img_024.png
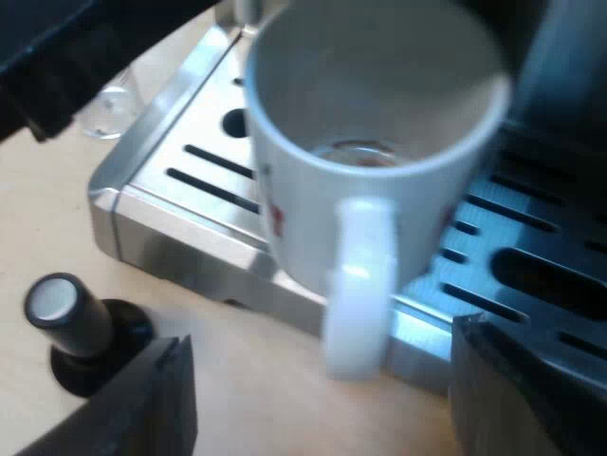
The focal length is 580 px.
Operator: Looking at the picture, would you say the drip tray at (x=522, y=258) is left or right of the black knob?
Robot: right
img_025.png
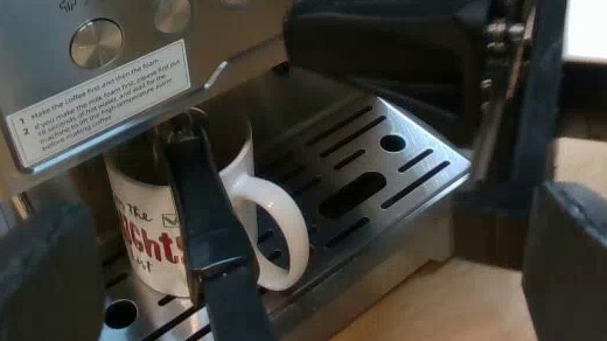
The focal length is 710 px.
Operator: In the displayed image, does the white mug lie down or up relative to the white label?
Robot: down
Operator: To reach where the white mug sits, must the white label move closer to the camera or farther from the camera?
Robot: farther
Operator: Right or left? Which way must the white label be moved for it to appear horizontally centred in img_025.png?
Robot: right
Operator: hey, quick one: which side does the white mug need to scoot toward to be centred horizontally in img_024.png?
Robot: left
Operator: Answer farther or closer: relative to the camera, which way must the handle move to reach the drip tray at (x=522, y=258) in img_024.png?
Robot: farther
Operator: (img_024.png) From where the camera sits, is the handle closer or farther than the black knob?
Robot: closer
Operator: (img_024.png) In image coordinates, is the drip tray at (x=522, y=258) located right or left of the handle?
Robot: right
